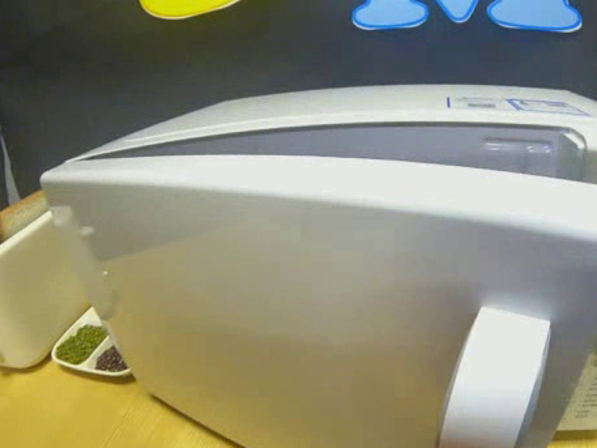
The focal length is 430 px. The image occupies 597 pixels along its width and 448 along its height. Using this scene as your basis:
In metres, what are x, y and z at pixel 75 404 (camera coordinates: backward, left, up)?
(-0.361, 0.242, -0.192)

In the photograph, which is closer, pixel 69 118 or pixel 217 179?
pixel 217 179

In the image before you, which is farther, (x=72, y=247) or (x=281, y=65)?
(x=281, y=65)

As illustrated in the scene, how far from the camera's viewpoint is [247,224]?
6.04 inches

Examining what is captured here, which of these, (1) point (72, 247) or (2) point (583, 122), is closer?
(2) point (583, 122)

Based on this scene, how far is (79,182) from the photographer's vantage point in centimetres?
23.0

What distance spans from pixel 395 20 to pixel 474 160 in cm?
47.9

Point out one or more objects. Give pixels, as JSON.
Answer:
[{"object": "toaster", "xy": [8, 295]}, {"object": "curved handle", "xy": [494, 406]}]

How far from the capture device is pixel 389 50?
22.51 inches

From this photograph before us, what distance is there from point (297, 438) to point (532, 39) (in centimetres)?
62.5

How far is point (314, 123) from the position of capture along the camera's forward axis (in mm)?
215

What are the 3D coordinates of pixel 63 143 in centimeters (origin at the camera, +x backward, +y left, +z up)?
(-79.1, 49.9, 21.6)

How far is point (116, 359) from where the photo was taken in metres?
0.411

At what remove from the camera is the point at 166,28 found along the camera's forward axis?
0.649m

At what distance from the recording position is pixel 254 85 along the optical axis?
25.64 inches

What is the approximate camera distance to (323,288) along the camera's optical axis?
0.145m

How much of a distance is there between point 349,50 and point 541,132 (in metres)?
0.487

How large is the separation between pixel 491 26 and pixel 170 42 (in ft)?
1.662
